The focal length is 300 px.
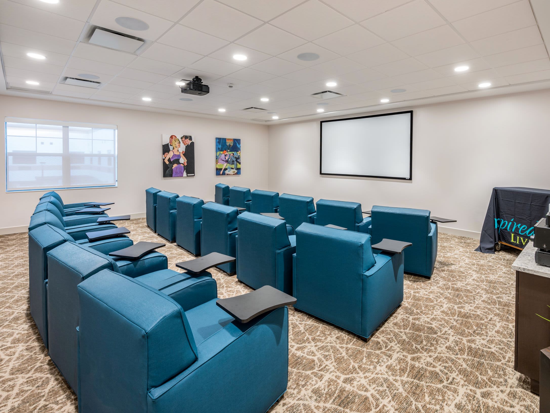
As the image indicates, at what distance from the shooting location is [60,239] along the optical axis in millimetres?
2029

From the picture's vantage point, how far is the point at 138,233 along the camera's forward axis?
620 cm

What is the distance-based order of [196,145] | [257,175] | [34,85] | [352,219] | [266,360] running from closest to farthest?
1. [266,360]
2. [352,219]
3. [34,85]
4. [196,145]
5. [257,175]

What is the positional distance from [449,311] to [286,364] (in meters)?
1.99

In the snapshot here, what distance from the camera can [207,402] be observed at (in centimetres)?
130

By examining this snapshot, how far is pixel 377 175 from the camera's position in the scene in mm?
7651

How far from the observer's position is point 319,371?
2.09 m

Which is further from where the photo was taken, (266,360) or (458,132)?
(458,132)

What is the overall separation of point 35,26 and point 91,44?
52 cm

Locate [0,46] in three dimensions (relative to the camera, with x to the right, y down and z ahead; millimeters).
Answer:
(-3186, -1857, 3601)

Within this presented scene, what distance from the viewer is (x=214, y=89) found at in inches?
218

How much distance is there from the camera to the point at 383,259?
106 inches

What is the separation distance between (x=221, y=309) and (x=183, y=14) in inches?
104

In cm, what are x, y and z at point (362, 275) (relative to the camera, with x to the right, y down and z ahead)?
(69, 54, 232)

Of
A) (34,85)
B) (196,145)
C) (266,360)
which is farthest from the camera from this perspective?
(196,145)

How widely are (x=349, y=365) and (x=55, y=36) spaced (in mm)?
4336

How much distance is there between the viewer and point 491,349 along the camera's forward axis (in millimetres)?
2320

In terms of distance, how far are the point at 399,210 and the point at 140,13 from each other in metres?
3.52

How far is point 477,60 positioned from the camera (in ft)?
12.5

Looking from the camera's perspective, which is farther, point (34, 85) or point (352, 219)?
point (34, 85)

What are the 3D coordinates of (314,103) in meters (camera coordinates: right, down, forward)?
(0.90, -2.34, 6.79)

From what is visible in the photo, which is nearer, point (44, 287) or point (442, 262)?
point (44, 287)

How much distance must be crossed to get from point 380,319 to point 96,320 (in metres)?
2.19
